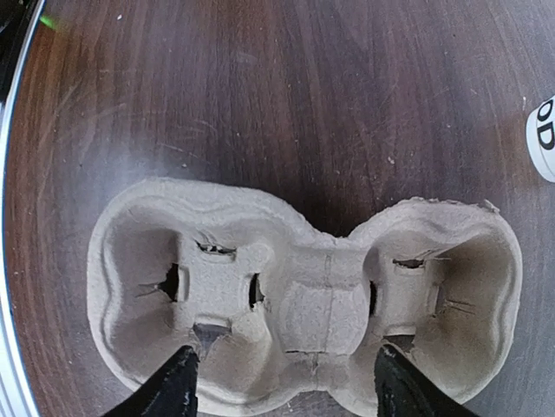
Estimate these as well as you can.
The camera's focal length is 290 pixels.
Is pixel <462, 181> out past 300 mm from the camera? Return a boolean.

false

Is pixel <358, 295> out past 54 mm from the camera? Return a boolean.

true

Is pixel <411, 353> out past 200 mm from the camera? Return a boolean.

false

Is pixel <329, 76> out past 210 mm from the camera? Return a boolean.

false

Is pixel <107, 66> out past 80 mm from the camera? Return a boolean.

true

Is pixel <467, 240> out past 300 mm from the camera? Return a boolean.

false

